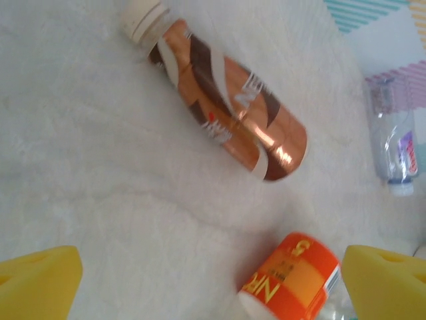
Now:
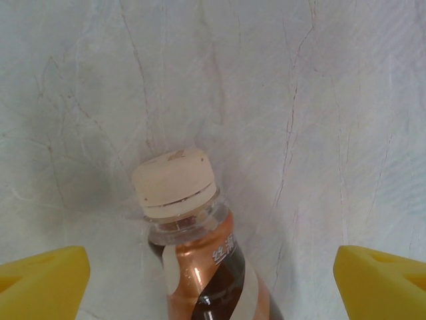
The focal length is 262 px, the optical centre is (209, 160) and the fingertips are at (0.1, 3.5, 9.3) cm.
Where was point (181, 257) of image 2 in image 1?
[167, 41]
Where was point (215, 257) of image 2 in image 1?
[185, 35]
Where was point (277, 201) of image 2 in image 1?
[217, 33]
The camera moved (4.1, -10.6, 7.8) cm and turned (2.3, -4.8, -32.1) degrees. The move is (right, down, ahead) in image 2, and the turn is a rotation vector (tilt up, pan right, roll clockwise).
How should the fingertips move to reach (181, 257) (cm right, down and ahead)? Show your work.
Same point in image 1: (167, 41)
Lens distortion: small
Corrected for the turn = (167, 41) rotated by (-2.3, 4.8, 32.1) degrees = (254, 55)
Parallax in y = 55 - 257 = -202 px
Pixels from centre = 55 - 160 = -105 px
Depth = (focal length * move down - pixels from centre * move ahead) / parallax = (262 * (-10.6) - (-105) * 7.8) / (-202) = (-2777.2 - (-819)) / (-202) = -1958.2 / (-202) = 9.7 cm
Right of the camera = (x - centre x) * depth / focal length = (181 - 209) * 9.7 / 262 = -1.0 cm
Down from the camera = (y - centre y) * depth / focal length = (257 - 160) * 9.7 / 262 = 3.6 cm
From the fingertips = (right, down, depth) - fingertips = (-1.0, 3.6, 9.7) - (0.1, 3.5, 9.3) = (-1.1, 0.1, 0.4) cm
Would closing now pinch that exact spot? yes
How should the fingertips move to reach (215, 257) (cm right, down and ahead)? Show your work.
Same point in image 1: (185, 35)
Lens distortion: small
Corrected for the turn = (185, 35) rotated by (-2.3, 4.8, 32.1) degrees = (272, 59)
Parallax in y = 59 - 257 = -198 px
Pixels from centre = 59 - 160 = -101 px
Depth = (focal length * move down - pixels from centre * move ahead) / parallax = (262 * (-10.6) - (-101) * 7.8) / (-198) = (-2777.2 - (-787.8)) / (-198) = -1989.4 / (-198) = 10.0 cm
Right of the camera = (x - centre x) * depth / focal length = (215 - 209) * 10.0 / 262 = 0.2 cm
Down from the camera = (y - centre y) * depth / focal length = (257 - 160) * 10.0 / 262 = 3.7 cm
From the fingertips = (right, down, depth) - fingertips = (0.2, 3.7, 10.0) - (0.1, 3.5, 9.3) = (0.1, 0.2, 0.7) cm
Would closing now pinch that exact spot? maybe
